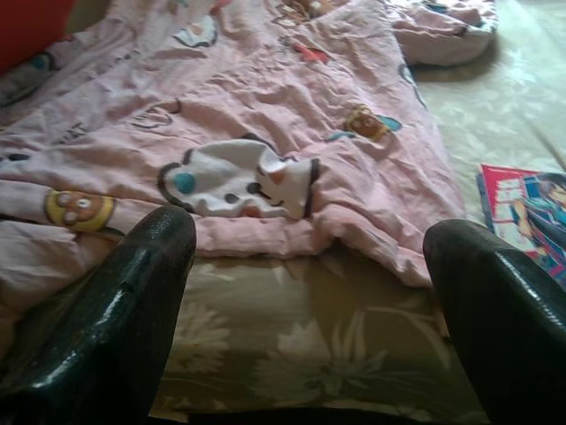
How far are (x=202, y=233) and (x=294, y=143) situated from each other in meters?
0.181

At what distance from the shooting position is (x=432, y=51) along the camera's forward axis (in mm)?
655

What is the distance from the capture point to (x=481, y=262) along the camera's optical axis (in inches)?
2.87

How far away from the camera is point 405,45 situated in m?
0.646

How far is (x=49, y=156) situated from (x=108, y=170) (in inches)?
3.06

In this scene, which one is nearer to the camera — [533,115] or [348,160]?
[348,160]

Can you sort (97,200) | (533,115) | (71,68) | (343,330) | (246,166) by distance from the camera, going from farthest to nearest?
1. (71,68)
2. (533,115)
3. (246,166)
4. (97,200)
5. (343,330)

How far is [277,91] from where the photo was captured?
53.6cm

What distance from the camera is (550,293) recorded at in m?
0.062

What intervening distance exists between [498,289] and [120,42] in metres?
0.844

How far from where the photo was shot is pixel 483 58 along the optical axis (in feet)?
2.317

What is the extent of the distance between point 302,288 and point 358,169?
0.507 feet

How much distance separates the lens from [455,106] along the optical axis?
0.593 metres

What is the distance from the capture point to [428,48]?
0.650 m

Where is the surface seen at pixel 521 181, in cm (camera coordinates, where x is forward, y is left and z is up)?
(45.2, -30.3, 4.1)

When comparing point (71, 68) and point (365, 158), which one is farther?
point (71, 68)

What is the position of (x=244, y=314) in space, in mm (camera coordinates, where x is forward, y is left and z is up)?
(360, 41, -103)

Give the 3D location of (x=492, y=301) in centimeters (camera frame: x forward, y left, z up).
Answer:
(7.0, -4.1, -1.8)

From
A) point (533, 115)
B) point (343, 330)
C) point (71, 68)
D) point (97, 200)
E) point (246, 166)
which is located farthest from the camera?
point (71, 68)

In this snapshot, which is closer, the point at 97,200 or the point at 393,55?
the point at 97,200

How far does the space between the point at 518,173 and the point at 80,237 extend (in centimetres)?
53.3

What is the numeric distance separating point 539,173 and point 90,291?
54.7 centimetres

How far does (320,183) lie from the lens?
38.0cm
